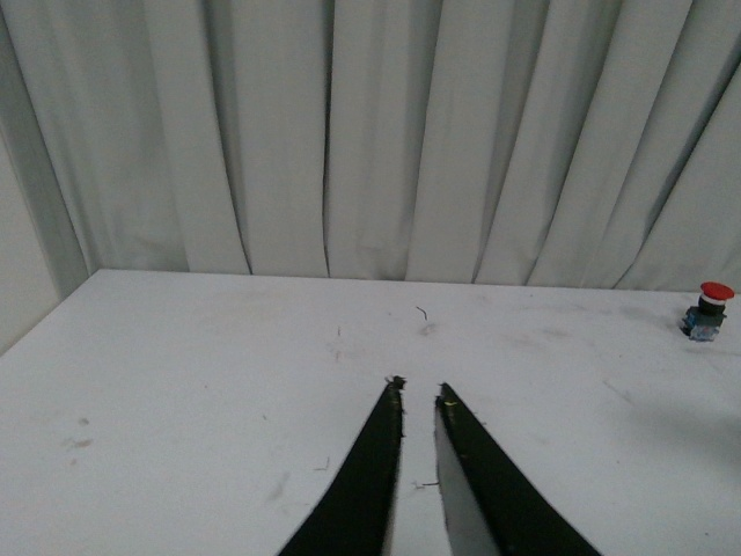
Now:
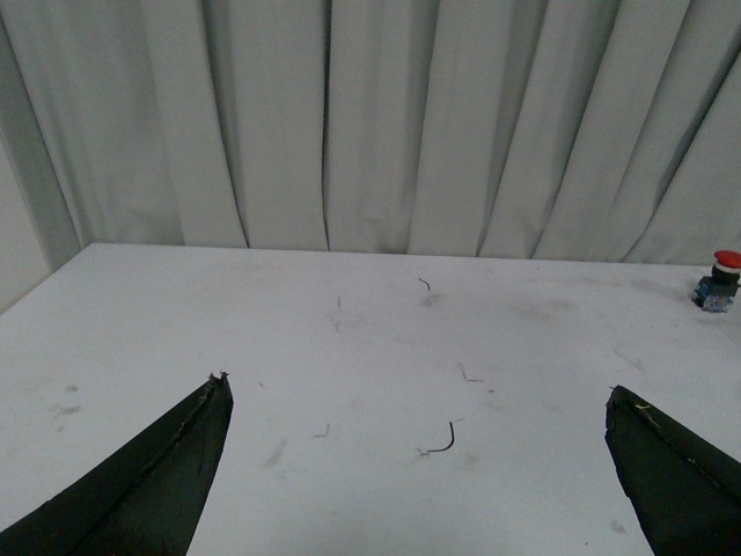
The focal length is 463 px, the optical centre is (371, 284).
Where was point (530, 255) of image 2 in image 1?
[524, 282]
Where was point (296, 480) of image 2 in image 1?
[298, 514]
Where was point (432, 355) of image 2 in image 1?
[428, 386]
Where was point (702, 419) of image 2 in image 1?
[685, 452]
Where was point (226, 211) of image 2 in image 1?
[229, 240]
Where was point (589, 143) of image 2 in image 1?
[581, 179]
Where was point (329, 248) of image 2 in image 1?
[329, 275]
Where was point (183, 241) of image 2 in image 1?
[187, 268]
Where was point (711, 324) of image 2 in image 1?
[697, 354]
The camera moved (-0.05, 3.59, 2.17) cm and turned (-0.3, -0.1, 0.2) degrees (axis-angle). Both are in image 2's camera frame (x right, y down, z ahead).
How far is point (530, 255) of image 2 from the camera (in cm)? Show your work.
Same point in image 1: (524, 282)
Lens distortion: small
Corrected for the turn = (524, 282) rotated by (0.3, 0.1, -0.2) degrees = (525, 279)
Parallax in y = 279 − 255 = 24 px
Pixels from centre = 279 − 284 = -5 px
Depth = (focal length × move down − pixels from centre × move ahead) / parallax = (463 × 3.59 − (-5) × 2.17) / 24 = (1662.17 − (-10.85)) / 24 = 1673.02 / 24 = 69.7 cm
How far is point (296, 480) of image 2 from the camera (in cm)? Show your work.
Same point in image 1: (298, 514)
Lens distortion: small
Corrected for the turn = (298, 514) rotated by (0.3, 0.1, -0.2) degrees = (300, 511)
Parallax in y = 511 − 480 = 31 px
Pixels from centre = 511 − 284 = 227 px
Depth = (focal length × move down − pixels from centre × move ahead) / parallax = (463 × 3.59 − 227 × 2.17) / 31 = (1662.17 − 492.59) / 31 = 1169.58 / 31 = 37.7 cm
